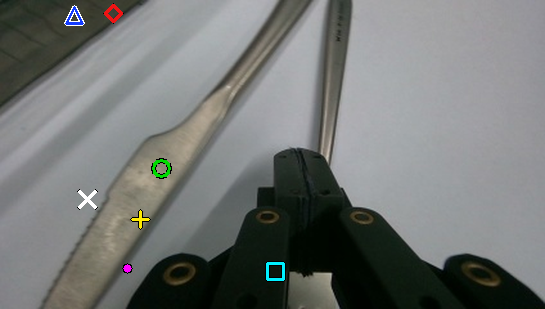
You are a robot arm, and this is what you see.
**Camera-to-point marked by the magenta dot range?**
Around 9.4 cm

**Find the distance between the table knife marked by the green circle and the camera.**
Around 10.8 cm

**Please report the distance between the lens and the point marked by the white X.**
Around 10.1 cm

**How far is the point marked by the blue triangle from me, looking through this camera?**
Around 11.3 cm

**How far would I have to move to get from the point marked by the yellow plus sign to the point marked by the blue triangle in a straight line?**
Around 8.7 cm

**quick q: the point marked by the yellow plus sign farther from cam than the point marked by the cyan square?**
Yes

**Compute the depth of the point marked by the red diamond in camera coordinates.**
Around 12.8 cm

